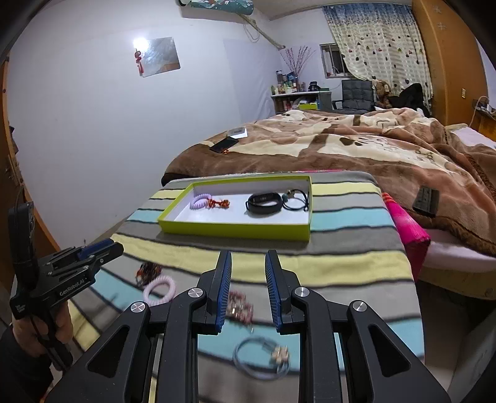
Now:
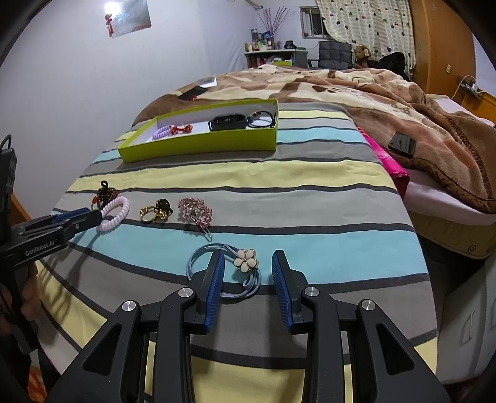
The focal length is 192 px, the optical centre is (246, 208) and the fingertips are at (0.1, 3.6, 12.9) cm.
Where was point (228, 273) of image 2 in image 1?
[265, 359]
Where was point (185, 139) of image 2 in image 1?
[225, 226]
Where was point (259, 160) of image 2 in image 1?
[294, 253]
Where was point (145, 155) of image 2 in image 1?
[185, 231]
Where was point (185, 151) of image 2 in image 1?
[224, 235]
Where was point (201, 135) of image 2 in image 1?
[241, 224]
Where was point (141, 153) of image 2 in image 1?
[181, 229]
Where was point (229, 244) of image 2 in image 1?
[267, 337]
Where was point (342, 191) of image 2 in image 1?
[364, 288]
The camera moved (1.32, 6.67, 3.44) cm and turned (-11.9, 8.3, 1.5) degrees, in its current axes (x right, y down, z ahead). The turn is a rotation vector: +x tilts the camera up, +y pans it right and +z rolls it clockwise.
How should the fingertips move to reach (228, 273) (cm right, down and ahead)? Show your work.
Match in image 1: (265, 359)
Lens distortion: too large to triangulate
Estimated depth ~ 13.5 cm
Right of the camera ~ -1.4 cm
Down from the camera ~ 4.8 cm
From the fingertips = (right, down, depth) - fingertips = (-1.4, 4.8, 13.5) - (0.1, 3.6, 12.9) = (-1.5, 1.2, 0.6) cm
Would closing now pinch that exact spot? maybe
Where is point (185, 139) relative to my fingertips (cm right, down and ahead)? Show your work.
Match in image 1: (225, 226)
Lens distortion: too large to triangulate
Estimated depth ~ 24.9 cm
Right of the camera ~ -8.7 cm
Down from the camera ~ -9.8 cm
From the fingertips = (right, down, depth) - fingertips = (-8.7, -9.8, 24.9) - (0.1, 3.6, 12.9) = (-8.8, -13.4, 12.0) cm
Would closing now pinch that exact spot? no
